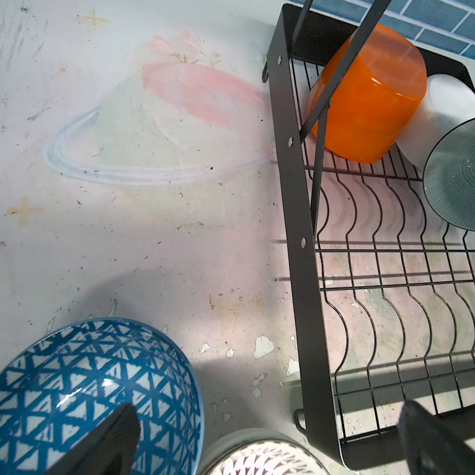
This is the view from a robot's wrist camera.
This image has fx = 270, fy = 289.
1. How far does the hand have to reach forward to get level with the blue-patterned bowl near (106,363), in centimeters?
The blue-patterned bowl near (106,363) is 7.1 cm ahead.
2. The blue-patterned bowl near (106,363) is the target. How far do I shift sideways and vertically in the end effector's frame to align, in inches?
It's 4.4 in to the left and 2.3 in down in the gripper's frame.
